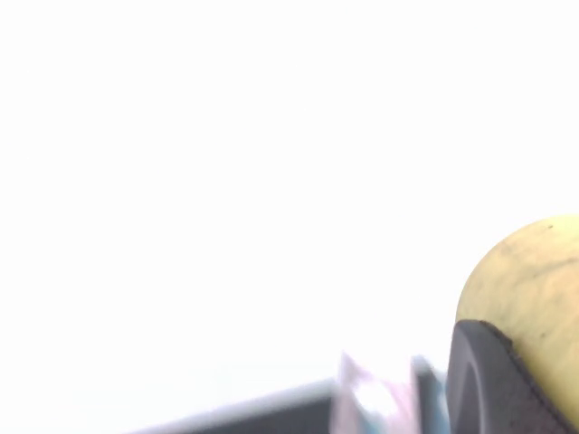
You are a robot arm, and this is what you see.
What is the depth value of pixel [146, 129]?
~50.0 centimeters
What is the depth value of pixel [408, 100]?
~58.8 centimeters
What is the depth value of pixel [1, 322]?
~50.9 centimeters
